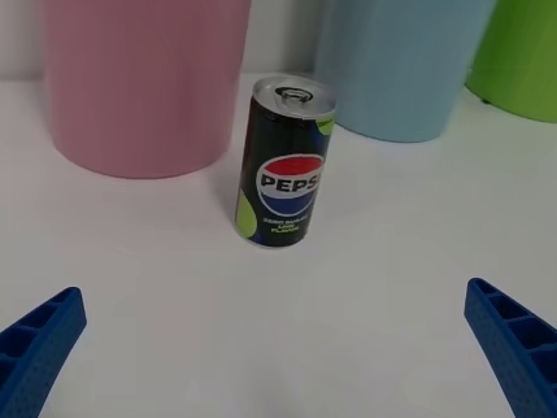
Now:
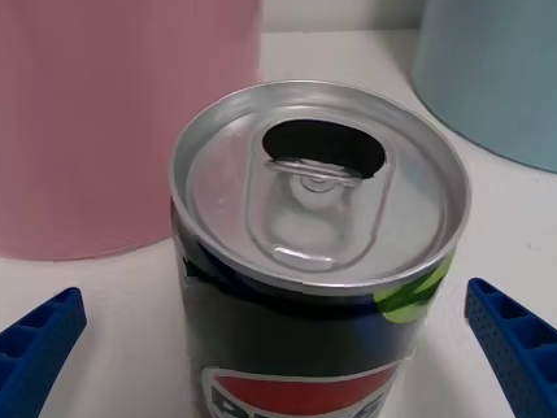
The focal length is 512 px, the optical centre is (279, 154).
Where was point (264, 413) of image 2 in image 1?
[280, 177]
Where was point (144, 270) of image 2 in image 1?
[192, 182]
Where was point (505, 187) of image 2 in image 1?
[364, 144]
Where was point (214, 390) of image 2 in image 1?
[263, 175]
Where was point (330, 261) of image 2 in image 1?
[302, 114]
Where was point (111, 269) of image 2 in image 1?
[175, 183]
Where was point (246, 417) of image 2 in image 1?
[274, 182]
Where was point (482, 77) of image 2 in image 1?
[347, 89]
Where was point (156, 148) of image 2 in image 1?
[203, 117]
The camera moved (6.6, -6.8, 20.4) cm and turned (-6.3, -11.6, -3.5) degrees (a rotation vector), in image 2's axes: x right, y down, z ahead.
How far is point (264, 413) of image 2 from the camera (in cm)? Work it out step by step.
Same point in image 1: (280, 177)
Lens distortion: small
Without the rotation = (280, 177) rotated by (6.3, 11.6, 3.5) degrees = (386, 124)
Disparity in y = 124 - 413 = -289 px
Pixels from centre = 124 - 154 = -30 px
Depth = (focal length * move down - pixels from centre * move ahead) / disparity = (512 * (-6.8) - (-30) * 20.4) / (-289) = (-3481.6 - (-612)) / (-289) = -2869.6 / (-289) = 9.9 cm
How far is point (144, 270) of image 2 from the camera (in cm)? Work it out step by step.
Same point in image 1: (192, 182)
Lens distortion: small
Without the rotation = (192, 182) rotated by (6.3, 11.6, 3.5) degrees = (297, 123)
Disparity in x = 297 - 144 = 153 px
Pixels from centre = 297 - 279 = 18 px
Depth = (focal length * move right - pixels from centre * move ahead) / disparity = (512 * 6.6 - 18 * 20.4) / 153 = (3379.2 - 367.2) / 153 = 3012 / 153 = 19.7 cm
